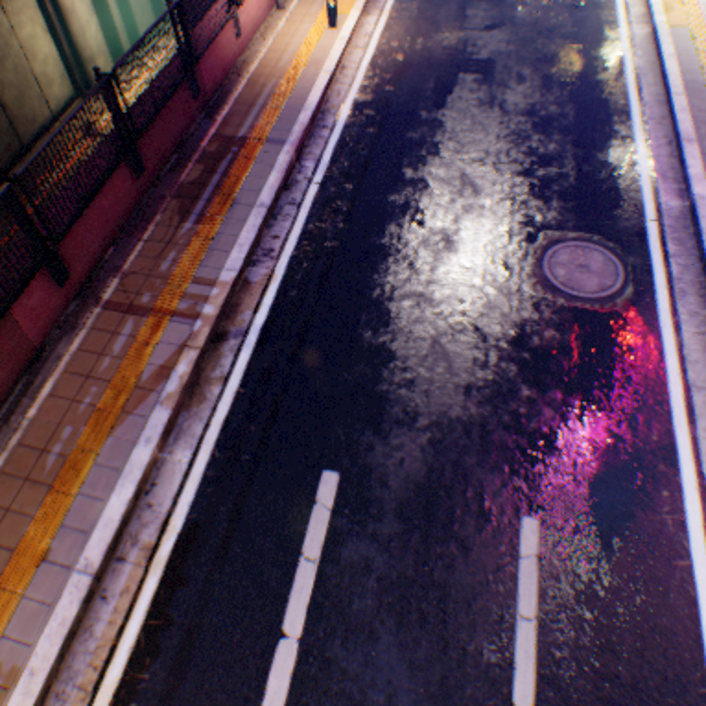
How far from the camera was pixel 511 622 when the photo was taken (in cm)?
605

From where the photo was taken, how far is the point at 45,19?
19.1 metres

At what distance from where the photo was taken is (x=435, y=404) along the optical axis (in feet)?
24.0

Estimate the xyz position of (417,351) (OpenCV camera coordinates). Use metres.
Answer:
(0.80, -0.08, 7.72)

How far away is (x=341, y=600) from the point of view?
6.17 meters

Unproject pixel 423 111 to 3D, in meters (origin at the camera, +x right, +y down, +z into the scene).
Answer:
(1.31, -4.60, 10.69)

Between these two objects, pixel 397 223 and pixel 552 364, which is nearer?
pixel 552 364

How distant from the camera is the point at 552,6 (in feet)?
42.0

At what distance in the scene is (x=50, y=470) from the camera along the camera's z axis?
672 centimetres

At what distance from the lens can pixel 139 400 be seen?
7186mm

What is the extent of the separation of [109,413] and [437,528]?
3969 mm

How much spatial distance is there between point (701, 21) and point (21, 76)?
797 inches

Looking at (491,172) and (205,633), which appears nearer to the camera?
(205,633)

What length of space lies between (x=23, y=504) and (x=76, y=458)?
684 mm

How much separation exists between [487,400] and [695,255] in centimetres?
387

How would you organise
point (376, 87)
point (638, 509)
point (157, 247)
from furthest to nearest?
point (376, 87) > point (157, 247) > point (638, 509)

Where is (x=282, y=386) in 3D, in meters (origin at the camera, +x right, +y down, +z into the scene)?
(-0.90, 0.36, 7.49)

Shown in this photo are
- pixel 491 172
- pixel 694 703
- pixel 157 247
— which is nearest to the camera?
pixel 694 703

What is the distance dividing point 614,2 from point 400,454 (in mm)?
12044

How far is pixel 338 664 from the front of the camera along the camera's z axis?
5.88 metres

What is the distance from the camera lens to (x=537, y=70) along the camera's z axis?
1131 cm

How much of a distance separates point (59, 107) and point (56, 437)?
1908 centimetres

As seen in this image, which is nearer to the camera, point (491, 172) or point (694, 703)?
point (694, 703)
